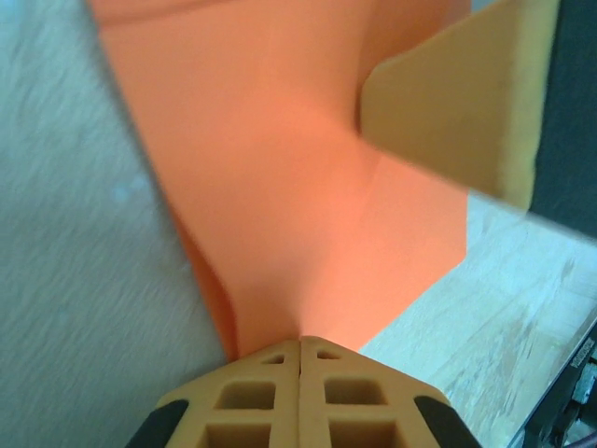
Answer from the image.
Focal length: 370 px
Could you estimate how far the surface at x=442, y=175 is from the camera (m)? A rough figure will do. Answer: roughly 0.07 meters
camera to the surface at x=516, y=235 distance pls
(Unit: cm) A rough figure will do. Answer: roughly 17 centimeters
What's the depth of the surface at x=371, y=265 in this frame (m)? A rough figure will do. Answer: roughly 0.10 meters
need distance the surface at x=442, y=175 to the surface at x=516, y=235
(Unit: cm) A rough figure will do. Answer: roughly 13 centimeters
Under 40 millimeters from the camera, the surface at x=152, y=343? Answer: no
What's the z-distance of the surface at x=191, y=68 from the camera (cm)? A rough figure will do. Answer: roughly 6 centimeters
